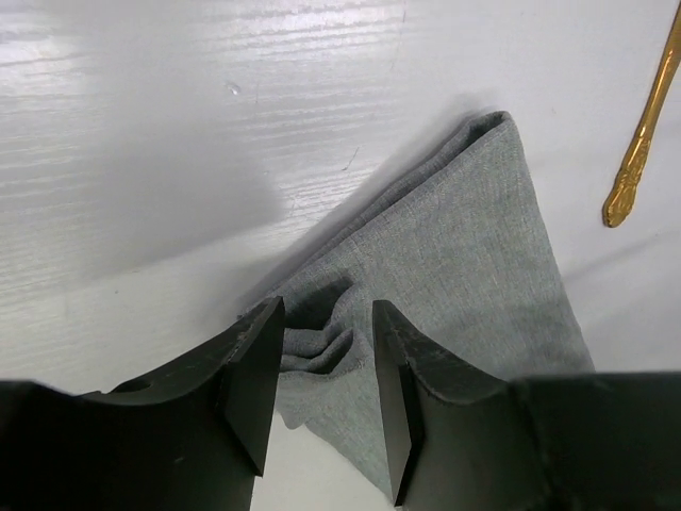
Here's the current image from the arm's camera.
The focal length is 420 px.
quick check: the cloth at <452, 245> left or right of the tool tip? right
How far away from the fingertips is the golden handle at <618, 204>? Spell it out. two hundred forty-two millimetres
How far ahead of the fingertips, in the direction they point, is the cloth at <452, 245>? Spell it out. seventy-two millimetres
